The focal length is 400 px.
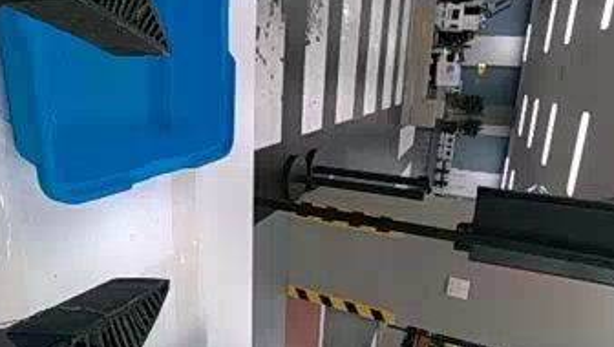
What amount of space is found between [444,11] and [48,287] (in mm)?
9512

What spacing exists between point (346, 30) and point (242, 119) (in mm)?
2995

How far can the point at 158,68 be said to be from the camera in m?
0.455

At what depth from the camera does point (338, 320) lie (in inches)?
174.56

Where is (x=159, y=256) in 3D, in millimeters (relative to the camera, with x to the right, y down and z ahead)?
(-186, 105, 504)

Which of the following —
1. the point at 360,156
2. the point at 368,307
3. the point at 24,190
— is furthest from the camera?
the point at 360,156

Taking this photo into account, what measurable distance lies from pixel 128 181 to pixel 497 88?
11771mm

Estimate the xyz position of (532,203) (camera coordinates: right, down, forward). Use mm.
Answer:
(926, 124, 1601)

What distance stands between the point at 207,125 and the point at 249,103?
0.183 meters

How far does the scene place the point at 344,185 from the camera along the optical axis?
2.580 metres

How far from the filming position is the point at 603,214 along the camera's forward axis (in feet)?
4.952

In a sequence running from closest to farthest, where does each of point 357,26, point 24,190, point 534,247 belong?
point 24,190, point 534,247, point 357,26

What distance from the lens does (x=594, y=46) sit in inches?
215.76

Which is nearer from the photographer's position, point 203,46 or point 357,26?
point 203,46

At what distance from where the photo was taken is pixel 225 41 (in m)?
0.455

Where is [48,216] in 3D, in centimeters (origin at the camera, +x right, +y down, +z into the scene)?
(-23.4, 3.9, 35.9)

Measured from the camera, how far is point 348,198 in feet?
9.500

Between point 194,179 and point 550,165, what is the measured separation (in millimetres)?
7656

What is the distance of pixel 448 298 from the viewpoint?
247.8cm

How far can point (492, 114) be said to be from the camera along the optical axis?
423.08 inches

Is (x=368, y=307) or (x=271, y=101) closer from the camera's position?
(x=271, y=101)

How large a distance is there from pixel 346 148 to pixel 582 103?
164.03 inches

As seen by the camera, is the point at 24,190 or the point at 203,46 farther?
the point at 203,46
